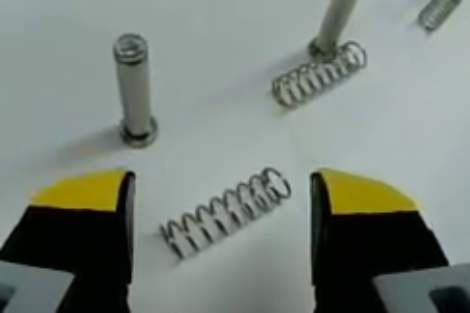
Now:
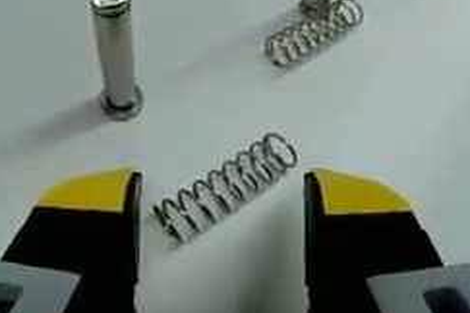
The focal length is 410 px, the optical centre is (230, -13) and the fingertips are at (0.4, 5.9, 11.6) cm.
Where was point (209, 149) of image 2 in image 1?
[214, 178]
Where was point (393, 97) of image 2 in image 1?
[391, 137]
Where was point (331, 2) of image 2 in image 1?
[338, 46]
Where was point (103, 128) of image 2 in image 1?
[119, 153]
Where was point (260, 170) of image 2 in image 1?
[257, 200]
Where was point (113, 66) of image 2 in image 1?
[131, 101]
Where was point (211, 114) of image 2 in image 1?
[218, 147]
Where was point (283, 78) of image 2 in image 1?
[287, 116]
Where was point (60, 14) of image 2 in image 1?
[83, 47]
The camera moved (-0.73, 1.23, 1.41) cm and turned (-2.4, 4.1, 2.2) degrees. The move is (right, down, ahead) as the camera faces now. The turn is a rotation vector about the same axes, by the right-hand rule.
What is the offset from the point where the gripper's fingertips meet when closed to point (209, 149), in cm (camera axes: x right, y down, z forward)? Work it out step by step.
Same point in image 1: (214, 178)
Lens distortion: noticeable, but triangulation still works here
Corrected for the turn = (214, 178) rotated by (2.4, -4.1, -2.2) degrees = (192, 159)
Disparity in x = 192 - 209 = -17 px
Pixels from centre = 192 - 230 = -38 px
Depth = (focal length * move right - pixels from centre * move ahead) / disparity = (410 * (-0.73) - (-38) * 1.41) / (-17) = (-299.3 - (-53.58)) / (-17) = -245.72 / (-17) = 14.5 cm
Right of the camera ≈ -0.8 cm
Down from the camera ≈ 6.1 cm
Offset = (right, down, depth) - fingertips = (-0.8, 6.1, 14.5) - (0.4, 5.9, 11.6) = (-1.2, 0.2, 2.9) cm
Would the fingertips close on that exact spot? no
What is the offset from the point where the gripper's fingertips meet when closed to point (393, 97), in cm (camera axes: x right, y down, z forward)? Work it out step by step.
Same point in image 1: (391, 137)
Lens distortion: too large to triangulate
Depth by eye ≈ 17.1 cm
Right of the camera ≈ 7.4 cm
Down from the camera ≈ 5.0 cm
Offset = (right, down, depth) - fingertips = (7.4, 5.0, 17.1) - (0.4, 5.9, 11.6) = (7.0, -0.9, 5.5) cm
Would the fingertips close on that exact spot? no
